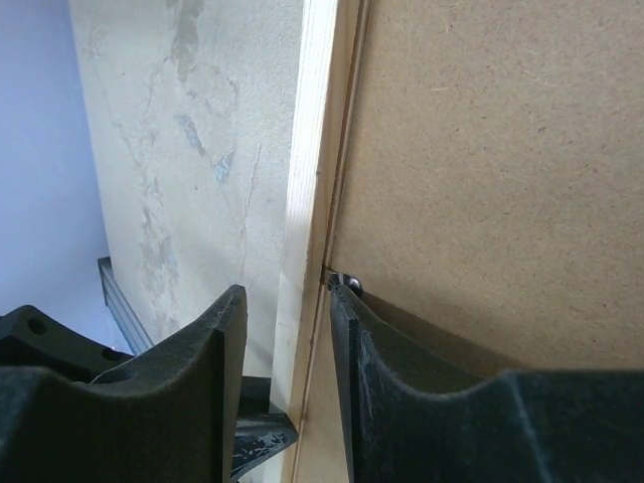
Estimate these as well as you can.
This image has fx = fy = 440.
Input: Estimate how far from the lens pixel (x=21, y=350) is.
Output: 6.2 in.
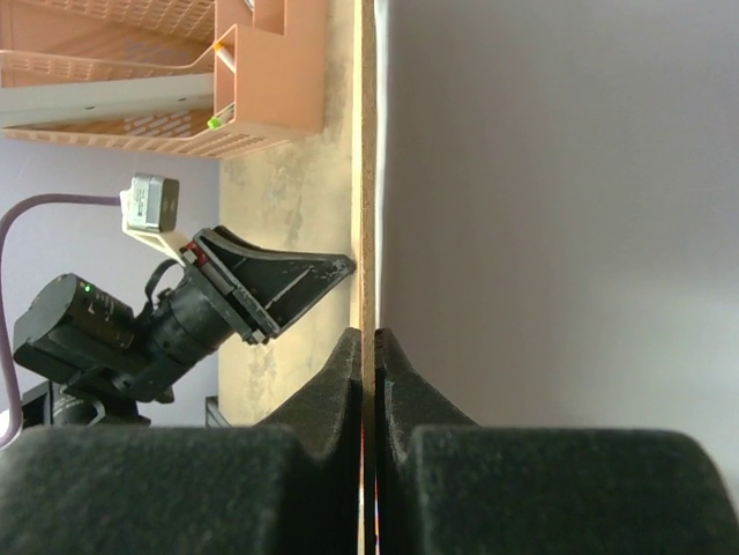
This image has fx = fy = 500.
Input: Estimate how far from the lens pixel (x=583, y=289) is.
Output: 10.1 in.
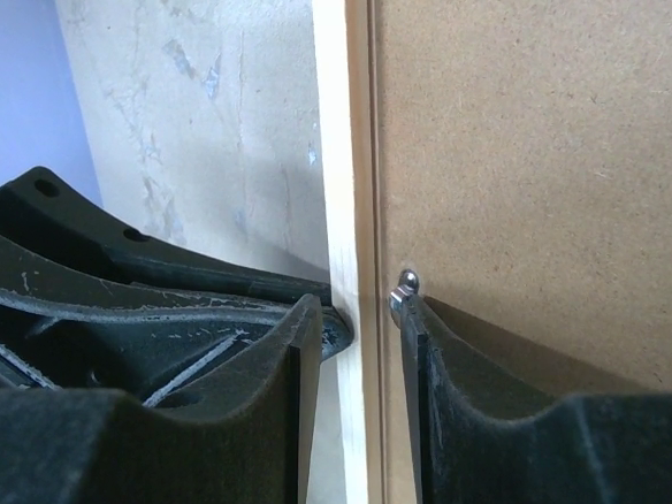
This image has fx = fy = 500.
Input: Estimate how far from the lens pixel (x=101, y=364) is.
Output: 6.6 in.
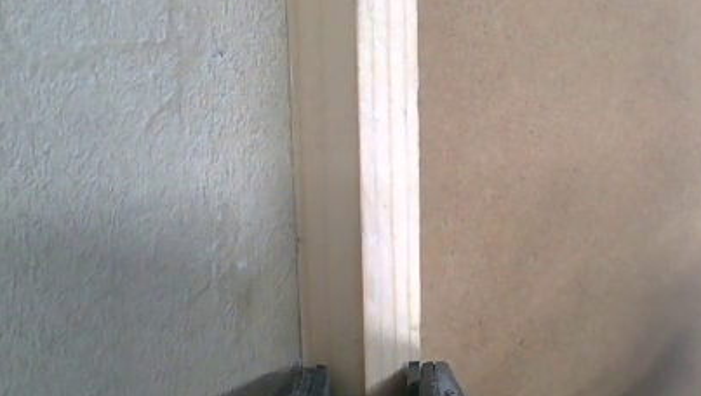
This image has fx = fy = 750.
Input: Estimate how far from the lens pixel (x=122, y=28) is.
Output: 4.9 in.
